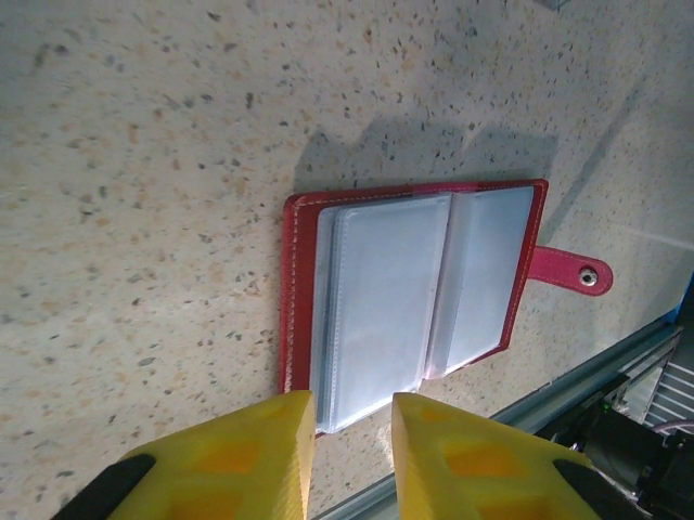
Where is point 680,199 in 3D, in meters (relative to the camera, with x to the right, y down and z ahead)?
(0.331, -0.059, 0.415)

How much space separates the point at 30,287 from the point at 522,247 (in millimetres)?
212

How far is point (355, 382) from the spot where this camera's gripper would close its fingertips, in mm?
77

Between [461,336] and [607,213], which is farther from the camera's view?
[607,213]

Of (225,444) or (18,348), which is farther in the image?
(18,348)

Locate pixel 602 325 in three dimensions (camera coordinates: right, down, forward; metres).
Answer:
(0.237, 0.061, 0.388)

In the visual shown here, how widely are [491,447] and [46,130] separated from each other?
11.1cm

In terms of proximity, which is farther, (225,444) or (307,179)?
(307,179)

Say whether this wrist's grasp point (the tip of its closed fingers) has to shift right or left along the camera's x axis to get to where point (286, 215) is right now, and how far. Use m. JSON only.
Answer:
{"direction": "left", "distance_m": 0.020}

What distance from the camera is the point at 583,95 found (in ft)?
0.766

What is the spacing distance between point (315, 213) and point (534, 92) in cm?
13.8

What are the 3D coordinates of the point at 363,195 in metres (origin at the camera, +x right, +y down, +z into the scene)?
(0.006, -0.023, 0.150)

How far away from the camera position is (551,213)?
255 millimetres

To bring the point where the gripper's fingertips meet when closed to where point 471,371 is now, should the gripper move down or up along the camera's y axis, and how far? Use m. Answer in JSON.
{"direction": "down", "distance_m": 0.034}

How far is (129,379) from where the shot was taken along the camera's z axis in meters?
0.124

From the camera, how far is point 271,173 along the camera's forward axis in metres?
0.131

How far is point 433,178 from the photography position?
178mm

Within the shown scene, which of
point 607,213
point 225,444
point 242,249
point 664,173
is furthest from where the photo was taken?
point 664,173

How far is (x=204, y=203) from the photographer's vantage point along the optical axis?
0.396 ft

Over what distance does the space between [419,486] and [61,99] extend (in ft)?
0.348

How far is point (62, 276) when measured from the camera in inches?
4.11

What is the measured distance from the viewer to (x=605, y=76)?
24.1cm

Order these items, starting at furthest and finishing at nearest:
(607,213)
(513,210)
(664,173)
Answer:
(664,173), (607,213), (513,210)

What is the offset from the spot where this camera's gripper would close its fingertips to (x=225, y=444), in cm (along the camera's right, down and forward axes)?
(-2.2, -0.3, -2.2)

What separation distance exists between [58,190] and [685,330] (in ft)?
2.600

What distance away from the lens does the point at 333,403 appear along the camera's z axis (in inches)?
6.50
